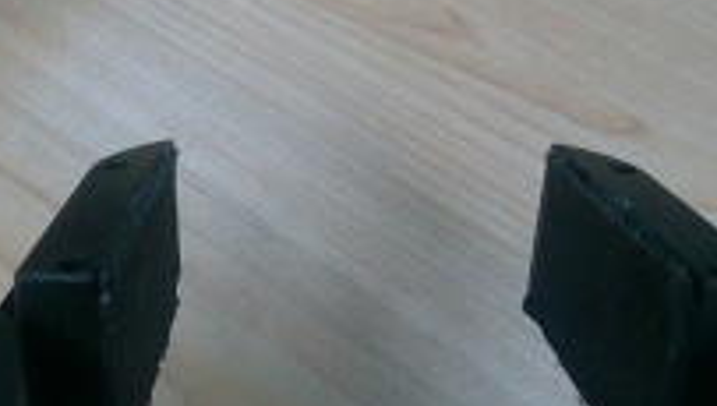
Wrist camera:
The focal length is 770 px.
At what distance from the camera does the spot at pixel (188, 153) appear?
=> 16.7 centimetres
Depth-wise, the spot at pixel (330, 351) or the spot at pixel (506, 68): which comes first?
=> the spot at pixel (330, 351)
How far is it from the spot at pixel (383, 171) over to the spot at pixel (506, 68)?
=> 4.4 centimetres
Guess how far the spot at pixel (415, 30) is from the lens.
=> 19.3 centimetres
